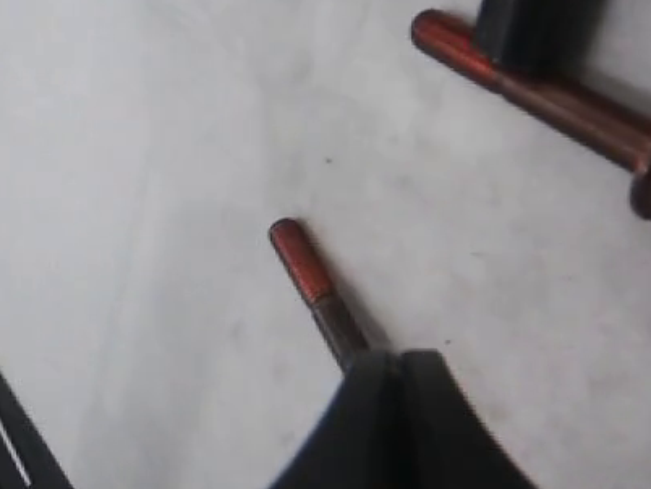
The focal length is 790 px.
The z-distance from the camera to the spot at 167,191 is 29.2 cm.
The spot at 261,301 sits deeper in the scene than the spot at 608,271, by 10.7 cm.
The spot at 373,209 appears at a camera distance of 20.4 cm.
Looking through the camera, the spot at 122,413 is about 37.9 cm away.
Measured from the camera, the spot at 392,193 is 19.6 cm away.
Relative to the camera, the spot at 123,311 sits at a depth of 34.9 cm.
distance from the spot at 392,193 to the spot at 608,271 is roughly 6.1 cm
